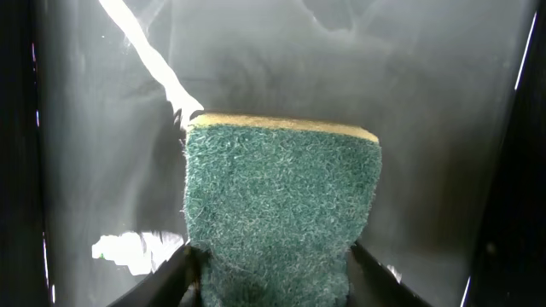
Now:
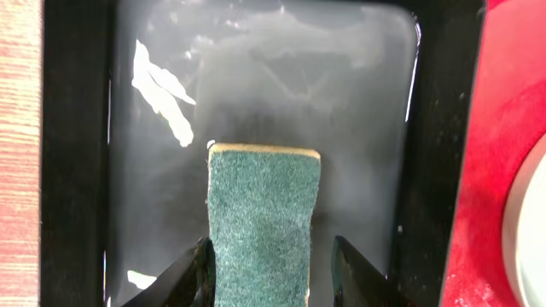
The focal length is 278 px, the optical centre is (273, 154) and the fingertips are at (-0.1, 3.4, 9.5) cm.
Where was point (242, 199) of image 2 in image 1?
[243, 208]
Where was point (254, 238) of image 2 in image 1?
[261, 274]
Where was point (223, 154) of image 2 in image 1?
[209, 132]
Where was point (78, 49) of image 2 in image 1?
out of view
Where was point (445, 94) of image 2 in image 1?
out of view
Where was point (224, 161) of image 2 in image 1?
[211, 144]
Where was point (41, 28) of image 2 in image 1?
out of view
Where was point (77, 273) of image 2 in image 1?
out of view
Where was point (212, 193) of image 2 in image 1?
[191, 197]
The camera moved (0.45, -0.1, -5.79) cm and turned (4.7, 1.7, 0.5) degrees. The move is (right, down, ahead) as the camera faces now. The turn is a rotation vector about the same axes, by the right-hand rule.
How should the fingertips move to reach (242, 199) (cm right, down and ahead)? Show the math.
Same point in image 1: (243, 208)
Lens distortion: small
Corrected for the turn = (243, 208) rotated by (-4.7, -1.7, -0.5) degrees = (235, 233)
Parallax in y = 233 - 199 = 34 px
Pixels from centre = 233 - 154 = 79 px
Depth = (focal length · move down - pixels from centre · move ahead) / parallax = (278 · (-0.1) - 79 · (-5.79)) / 34 = (-27.8 - (-457.41)) / 34 = 429.61 / 34 = 12.6 cm
Right of the camera = (x - centre x) · depth / focal length = (242 - 273) · 12.6 / 278 = -1.4 cm
Down from the camera = (y - centre y) · depth / focal length = (199 - 154) · 12.6 / 278 = 2.0 cm
Offset = (right, down, depth) - fingertips = (-1.4, 2.0, 12.6) - (-0.1, 3.4, 9.5) = (-1.3, -1.4, 3.1) cm
Between the fingers? no
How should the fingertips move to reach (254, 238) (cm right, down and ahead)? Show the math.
Same point in image 1: (261, 274)
Lens distortion: small
Corrected for the turn = (261, 274) rotated by (-4.7, -1.7, -0.5) degrees = (253, 302)
Parallax in y = 302 - 238 = 64 px
Pixels from centre = 302 - 154 = 148 px
Depth = (focal length · move down - pixels from centre · move ahead) / parallax = (278 · (-0.1) - 148 · (-5.79)) / 64 = (-27.8 - (-856.92)) / 64 = 829.12 / 64 = 13.0 cm
Right of the camera = (x - centre x) · depth / focal length = (254 - 273) · 13.0 / 278 = -0.9 cm
Down from the camera = (y - centre y) · depth / focal length = (238 - 154) · 13.0 / 278 = 3.9 cm
Offset = (right, down, depth) - fingertips = (-0.9, 3.9, 13.0) - (-0.1, 3.4, 9.5) = (-0.8, 0.5, 3.5) cm
Between the fingers? no
